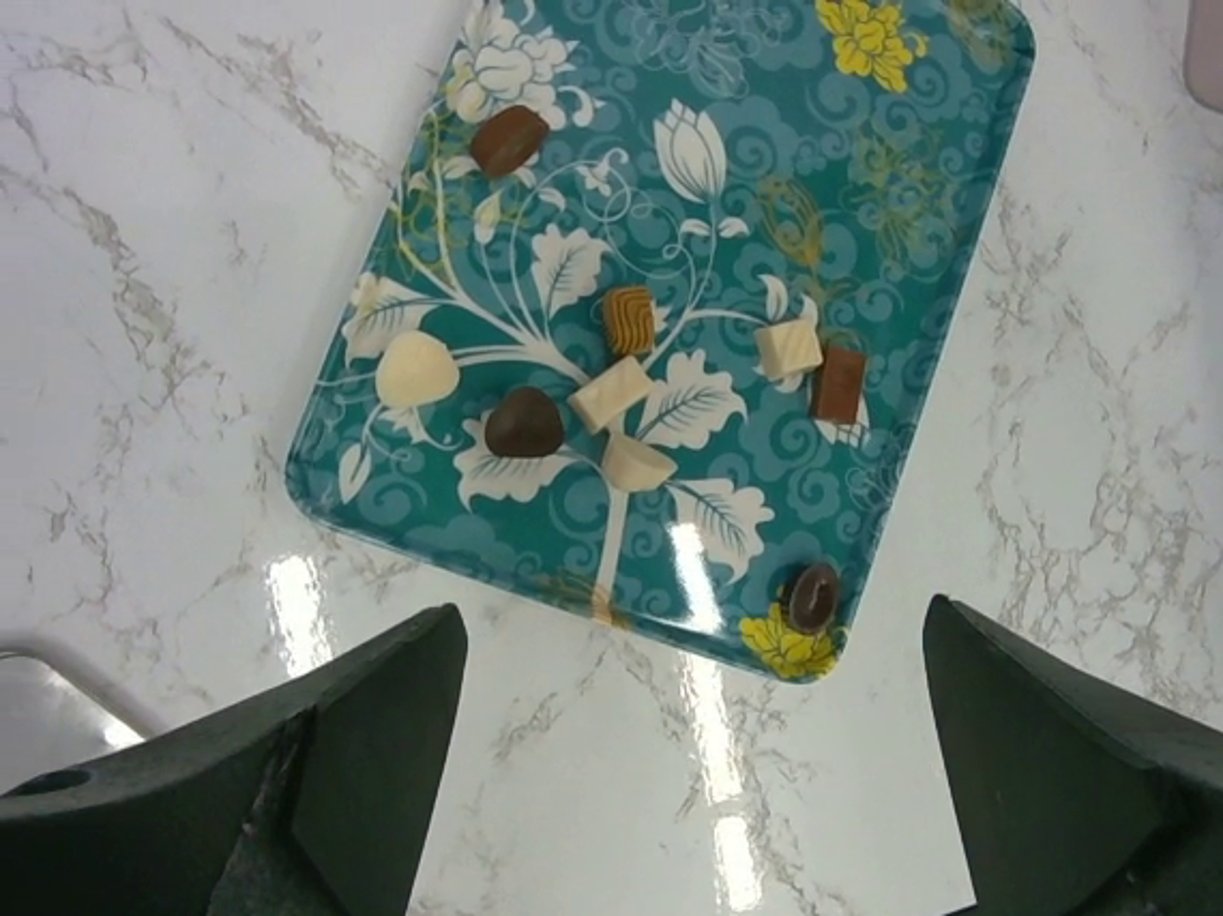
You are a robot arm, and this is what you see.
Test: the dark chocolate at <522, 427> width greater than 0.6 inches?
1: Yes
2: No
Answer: 1: Yes
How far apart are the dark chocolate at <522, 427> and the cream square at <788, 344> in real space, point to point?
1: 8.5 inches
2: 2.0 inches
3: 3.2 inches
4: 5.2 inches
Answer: 4: 5.2 inches
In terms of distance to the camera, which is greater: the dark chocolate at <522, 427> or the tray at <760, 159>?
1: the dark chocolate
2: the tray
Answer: 2: the tray
